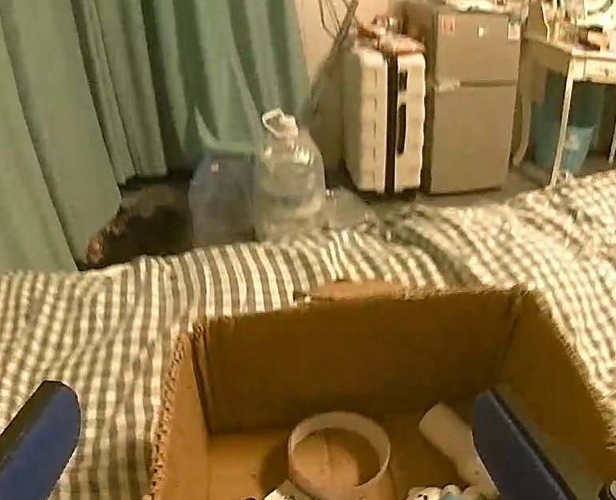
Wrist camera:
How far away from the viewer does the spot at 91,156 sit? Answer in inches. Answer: 73.8 inches
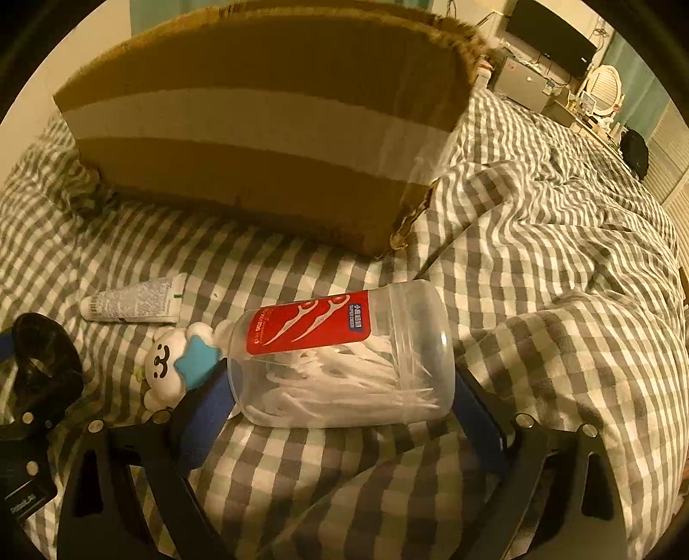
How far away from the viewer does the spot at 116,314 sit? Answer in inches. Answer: 5.2 inches
